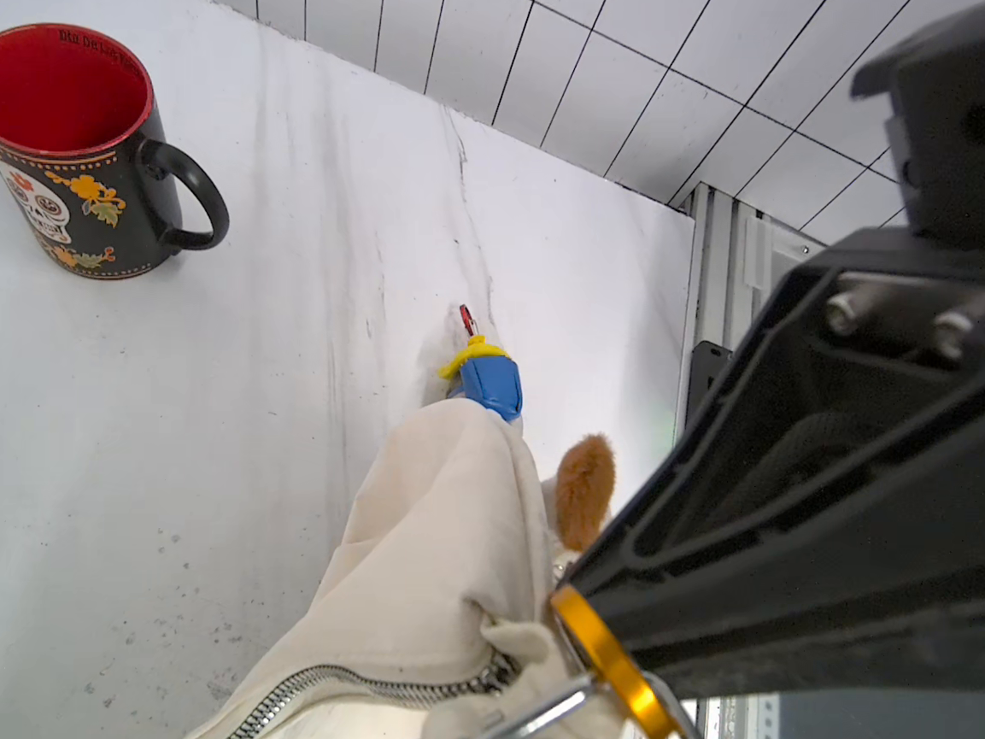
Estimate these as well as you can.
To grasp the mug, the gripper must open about 10.5cm.
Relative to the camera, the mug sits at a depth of 37.1cm.
